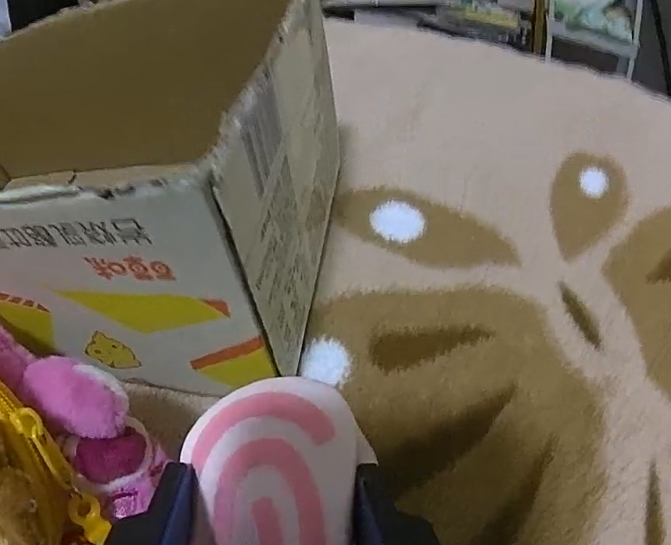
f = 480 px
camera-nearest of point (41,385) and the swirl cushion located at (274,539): The swirl cushion located at (274,539).
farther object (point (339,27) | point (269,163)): Point (339,27).
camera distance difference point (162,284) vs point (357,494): 0.02 meters.
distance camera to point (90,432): 0.11 meters.
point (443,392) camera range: 0.17 meters.
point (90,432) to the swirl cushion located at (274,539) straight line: 0.06 meters.
